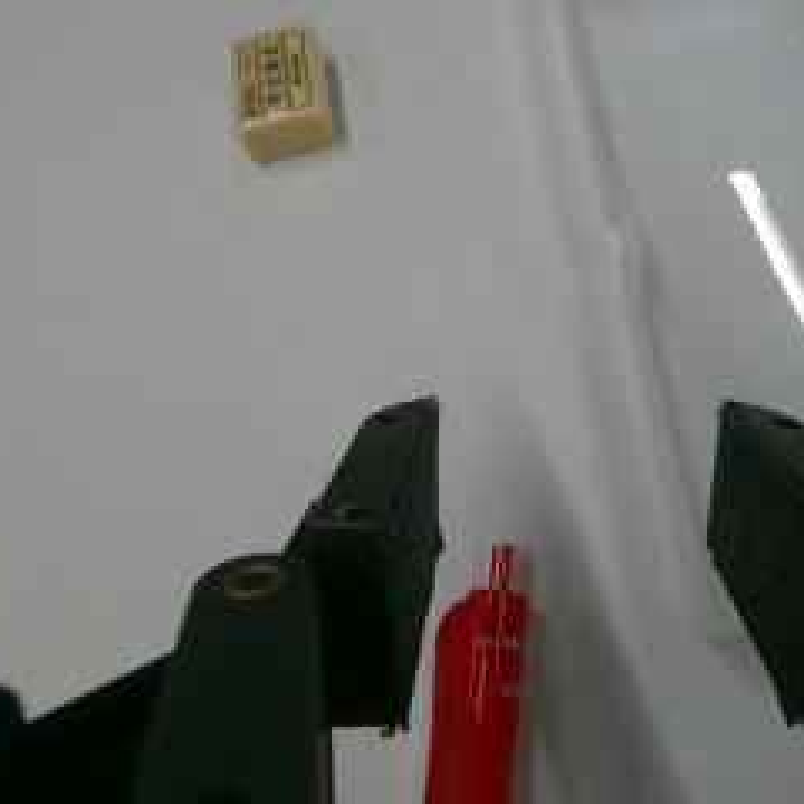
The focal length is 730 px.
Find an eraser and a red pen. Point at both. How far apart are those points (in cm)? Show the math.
Eraser: pixel (286, 95), depth ~ 18.1 cm
Red pen: pixel (480, 681), depth ~ 12.6 cm
Offset across the image ~ 13.5 cm
Depth offset = 18.1 - 12.6 = 5.5 cm
Straight-line distance = sqrt(offset across the image**2 + depth offset**2) = sqrt(13.5**2 + 5.5**2) = 14.6 cm
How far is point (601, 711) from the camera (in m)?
0.130
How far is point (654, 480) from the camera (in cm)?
14.6
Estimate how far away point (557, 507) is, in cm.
14.6
